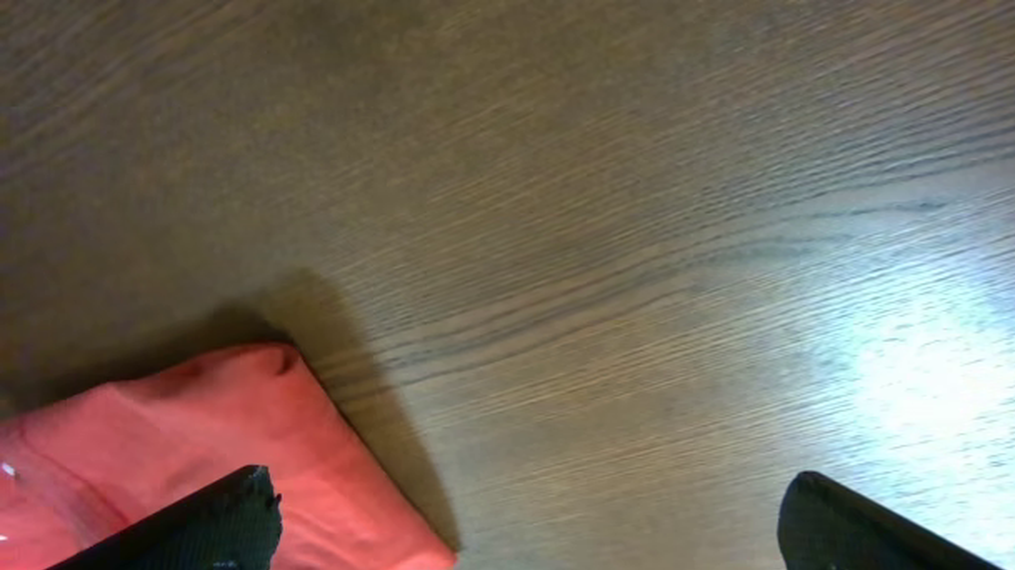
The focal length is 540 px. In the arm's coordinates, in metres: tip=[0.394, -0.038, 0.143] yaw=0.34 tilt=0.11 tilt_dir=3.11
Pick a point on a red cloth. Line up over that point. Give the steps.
Red cloth: at (117, 450)
Spot straight below the gripper: (568, 245)
Offset right in the image: about -0.237 m
Offset up in the image: about -0.116 m
Image right, in the arm's axes = (cos(yaw), sin(yaw)) = (cos(0.34), sin(0.34)) = (0.943, 0.333)
Image up, in the arm's axes = (-sin(yaw), cos(yaw)) = (-0.333, 0.943)
Move = offset right * image right + offset up * image up = -0.237 * (0.943, 0.333) + (-0.116) * (-0.333, 0.943) = (-0.185, -0.188) m
New position = tip + move = (0.394, -0.038) + (-0.185, -0.188) = (0.209, -0.226) m
Distance to move = sqrt((-0.185)^2 + (-0.188)^2) = 0.264 m
Already lined up (within 0.02 m)? 0.264 >= 0.02, so no
